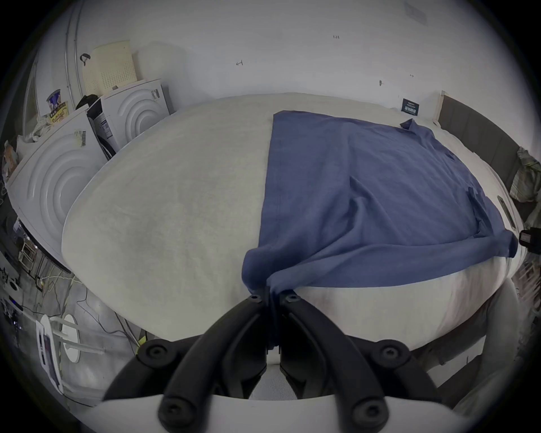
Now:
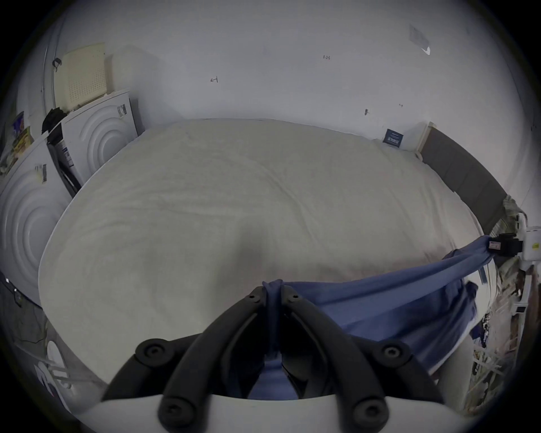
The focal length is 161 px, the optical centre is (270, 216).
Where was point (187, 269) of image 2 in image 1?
[234, 153]
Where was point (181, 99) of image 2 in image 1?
[209, 82]
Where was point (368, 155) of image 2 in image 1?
[385, 113]
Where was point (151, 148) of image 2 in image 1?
[189, 113]
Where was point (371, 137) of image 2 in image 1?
[389, 106]
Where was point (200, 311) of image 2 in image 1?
[245, 173]
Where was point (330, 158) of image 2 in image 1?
[350, 109]
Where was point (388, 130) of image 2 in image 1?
[404, 100]
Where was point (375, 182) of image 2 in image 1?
[392, 124]
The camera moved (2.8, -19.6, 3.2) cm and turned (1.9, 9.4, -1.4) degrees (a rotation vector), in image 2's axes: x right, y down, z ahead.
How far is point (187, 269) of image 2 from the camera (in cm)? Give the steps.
Match in image 1: (234, 153)
Lens distortion: too large to triangulate
Estimated depth ~ 23.2 cm
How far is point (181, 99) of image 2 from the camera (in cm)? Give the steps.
Match in image 1: (209, 82)
Lens distortion: too large to triangulate
Estimated depth ~ 76.6 cm
